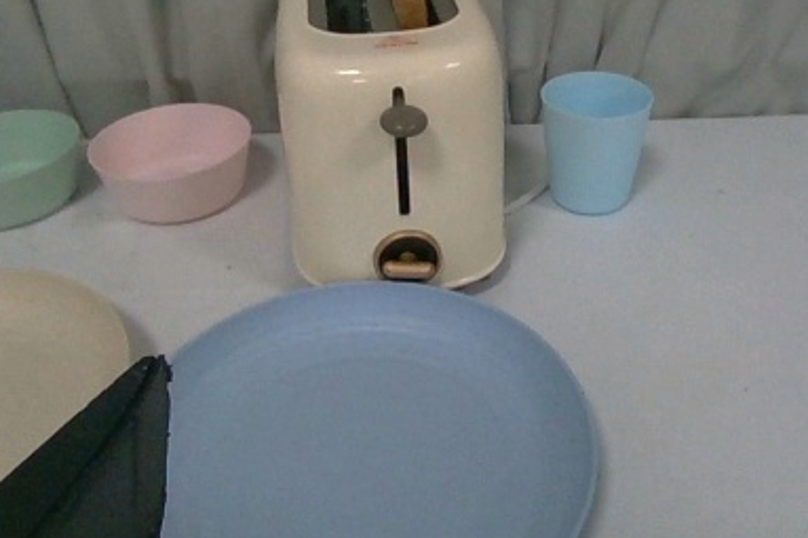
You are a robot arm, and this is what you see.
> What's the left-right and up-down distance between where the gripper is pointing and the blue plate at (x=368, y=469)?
Left: 29mm; down: 259mm
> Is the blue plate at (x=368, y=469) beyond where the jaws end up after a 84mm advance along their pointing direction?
Yes
